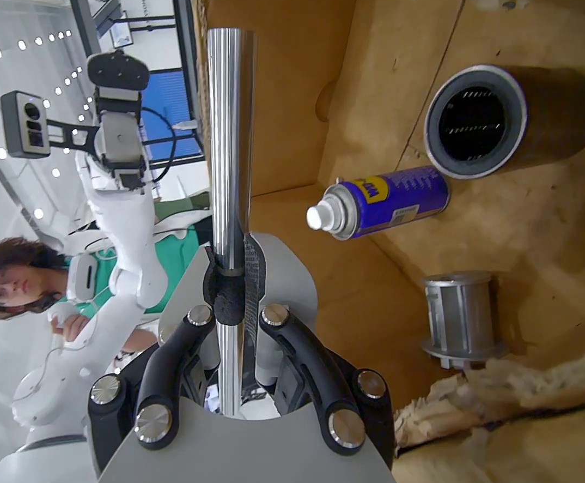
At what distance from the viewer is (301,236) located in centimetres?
29.4

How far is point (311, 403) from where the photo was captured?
0.06 m

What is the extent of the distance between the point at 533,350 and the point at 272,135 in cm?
30.0

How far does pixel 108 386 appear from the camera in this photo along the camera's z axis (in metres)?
0.06

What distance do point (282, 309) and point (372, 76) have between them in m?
0.26

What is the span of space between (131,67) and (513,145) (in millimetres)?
331

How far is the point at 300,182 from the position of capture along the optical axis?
1.206 ft

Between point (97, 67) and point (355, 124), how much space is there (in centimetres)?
27.3

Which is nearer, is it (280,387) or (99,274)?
(280,387)

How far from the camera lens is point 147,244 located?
53.0 centimetres

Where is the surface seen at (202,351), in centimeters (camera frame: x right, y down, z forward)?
(-2.9, 3.5, 7.8)

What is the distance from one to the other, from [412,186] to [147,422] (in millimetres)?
210

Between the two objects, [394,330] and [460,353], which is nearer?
[460,353]

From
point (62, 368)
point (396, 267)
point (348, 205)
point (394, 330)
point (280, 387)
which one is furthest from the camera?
point (62, 368)

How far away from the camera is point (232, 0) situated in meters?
0.20

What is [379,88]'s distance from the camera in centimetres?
24.9

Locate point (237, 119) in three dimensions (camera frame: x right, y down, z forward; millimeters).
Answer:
(-19, -41, 86)

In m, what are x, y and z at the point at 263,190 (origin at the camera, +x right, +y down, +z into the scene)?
(-0.041, -0.067, 0.346)

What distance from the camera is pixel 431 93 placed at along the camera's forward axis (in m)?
0.21

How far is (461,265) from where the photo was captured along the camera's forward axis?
8.87 inches

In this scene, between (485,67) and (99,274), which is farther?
(99,274)

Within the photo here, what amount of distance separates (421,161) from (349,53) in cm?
13.9

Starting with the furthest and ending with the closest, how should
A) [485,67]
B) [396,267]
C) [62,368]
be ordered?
[62,368], [396,267], [485,67]
